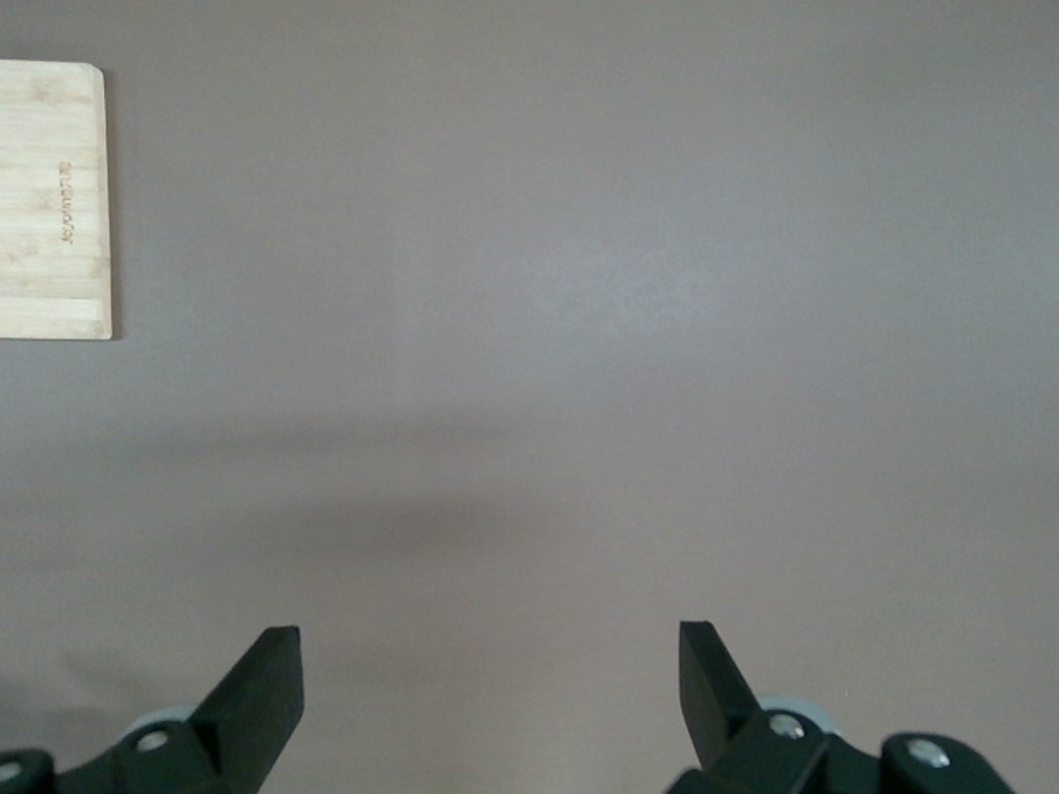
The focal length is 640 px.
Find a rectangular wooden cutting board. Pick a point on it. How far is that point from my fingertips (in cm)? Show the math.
Where the fingertips would meet: at (491, 632), depth ≈ 16.4 cm
Rectangular wooden cutting board: at (53, 119), depth ≈ 55.7 cm
Forward = object depth − fingertip depth = 55.7 − 16.4 = 39.3 cm
Right of the fingertips ≈ -41.1 cm
Down from the fingertips ≈ -30.6 cm
Distance = √(forward² + right² + down²) = √(39.3² + (-41.1)² + (-30.6)²) = 64.6 cm
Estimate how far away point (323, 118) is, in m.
0.57
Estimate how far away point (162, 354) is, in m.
0.59
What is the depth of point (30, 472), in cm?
60.0
